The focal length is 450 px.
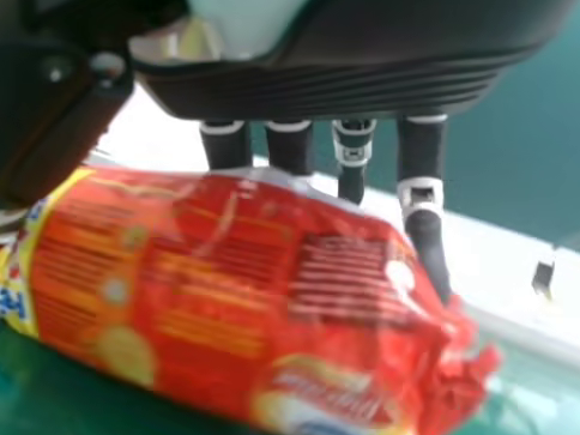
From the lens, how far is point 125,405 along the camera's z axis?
0.099 meters

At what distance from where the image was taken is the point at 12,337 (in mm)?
108

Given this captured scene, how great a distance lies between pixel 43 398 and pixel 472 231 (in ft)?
1.462

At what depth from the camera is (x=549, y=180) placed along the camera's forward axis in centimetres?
43.9

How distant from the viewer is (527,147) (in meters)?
0.455

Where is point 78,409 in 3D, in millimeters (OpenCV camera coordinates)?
(-48, 42, 90)

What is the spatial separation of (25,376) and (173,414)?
1.46 inches

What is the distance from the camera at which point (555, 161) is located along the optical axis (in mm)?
438

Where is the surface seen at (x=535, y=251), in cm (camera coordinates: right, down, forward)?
(24.7, 3.2, 41.5)

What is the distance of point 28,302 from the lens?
10.0 cm

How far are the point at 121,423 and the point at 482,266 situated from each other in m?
0.394

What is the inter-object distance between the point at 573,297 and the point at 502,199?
14.0 cm

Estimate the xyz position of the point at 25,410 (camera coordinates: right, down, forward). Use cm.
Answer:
(-5.7, 4.0, 8.2)

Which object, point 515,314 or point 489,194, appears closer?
point 515,314

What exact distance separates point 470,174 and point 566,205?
0.369ft

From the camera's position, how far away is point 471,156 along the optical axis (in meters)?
0.487

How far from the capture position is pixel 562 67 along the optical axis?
44.1cm

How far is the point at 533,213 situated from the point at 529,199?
0.055ft

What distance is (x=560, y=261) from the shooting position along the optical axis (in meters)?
0.401
